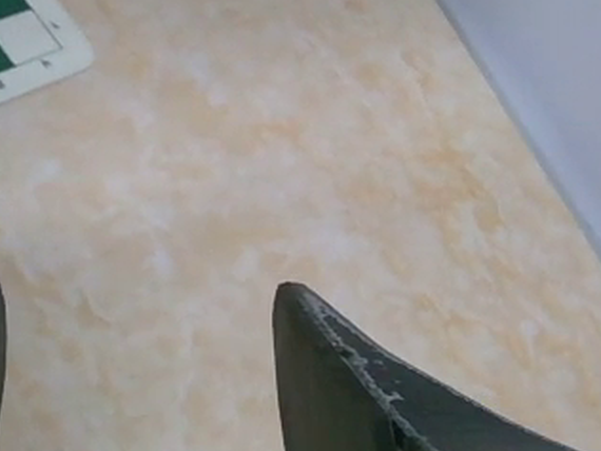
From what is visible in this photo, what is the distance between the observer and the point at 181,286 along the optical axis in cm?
48.8

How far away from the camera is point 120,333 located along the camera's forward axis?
0.456 metres

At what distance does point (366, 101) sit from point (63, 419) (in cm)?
34.0

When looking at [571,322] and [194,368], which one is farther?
[571,322]

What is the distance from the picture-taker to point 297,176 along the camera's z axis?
0.572 m

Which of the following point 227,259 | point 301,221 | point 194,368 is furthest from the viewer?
point 301,221

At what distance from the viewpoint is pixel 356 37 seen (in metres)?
0.670

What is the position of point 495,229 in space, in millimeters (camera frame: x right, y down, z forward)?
(139, 2, 633)

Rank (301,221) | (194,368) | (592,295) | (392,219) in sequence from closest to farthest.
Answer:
(194,368) < (301,221) < (392,219) < (592,295)

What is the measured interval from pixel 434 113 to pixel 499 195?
0.261ft

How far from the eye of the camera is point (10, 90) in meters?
0.496

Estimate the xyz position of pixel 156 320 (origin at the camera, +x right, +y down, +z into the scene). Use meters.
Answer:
(-0.084, 0.055, 0.470)

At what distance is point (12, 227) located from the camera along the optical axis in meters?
0.455

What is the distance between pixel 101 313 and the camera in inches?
17.98

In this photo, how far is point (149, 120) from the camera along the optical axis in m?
0.537

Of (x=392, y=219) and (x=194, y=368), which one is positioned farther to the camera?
(x=392, y=219)

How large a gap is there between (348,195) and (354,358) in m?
0.476

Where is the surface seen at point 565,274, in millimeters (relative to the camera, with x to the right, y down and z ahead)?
(190, 35, 643)

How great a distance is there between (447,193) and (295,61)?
5.84 inches

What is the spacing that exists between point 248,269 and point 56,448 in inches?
6.48

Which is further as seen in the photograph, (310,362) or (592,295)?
(592,295)

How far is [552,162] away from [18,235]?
0.446m

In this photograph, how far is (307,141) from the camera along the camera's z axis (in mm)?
592
